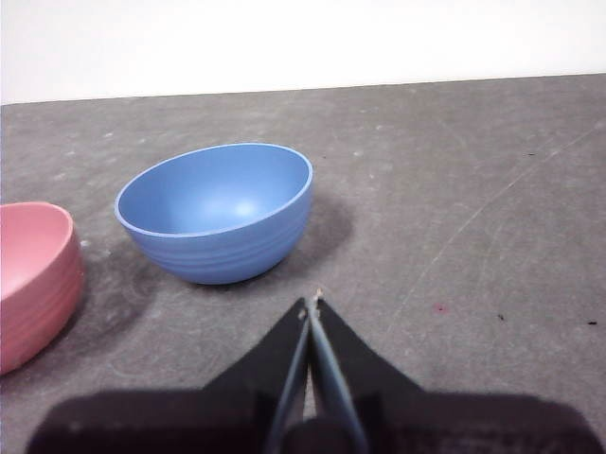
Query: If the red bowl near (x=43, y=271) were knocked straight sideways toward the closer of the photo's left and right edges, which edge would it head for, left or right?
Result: Left.
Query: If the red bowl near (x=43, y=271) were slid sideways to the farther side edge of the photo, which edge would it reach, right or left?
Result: Right.
